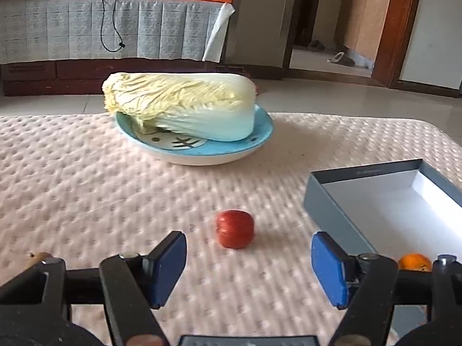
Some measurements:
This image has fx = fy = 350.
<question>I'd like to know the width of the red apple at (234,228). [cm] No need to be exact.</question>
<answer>My estimate is 3 cm.</answer>
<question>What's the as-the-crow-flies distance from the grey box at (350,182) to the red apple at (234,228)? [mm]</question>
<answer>Just about 152 mm.</answer>
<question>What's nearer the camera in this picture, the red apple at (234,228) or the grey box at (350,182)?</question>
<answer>The red apple is nearer.</answer>
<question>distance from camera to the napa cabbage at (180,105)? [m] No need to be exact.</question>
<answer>Roughly 0.41 m.</answer>
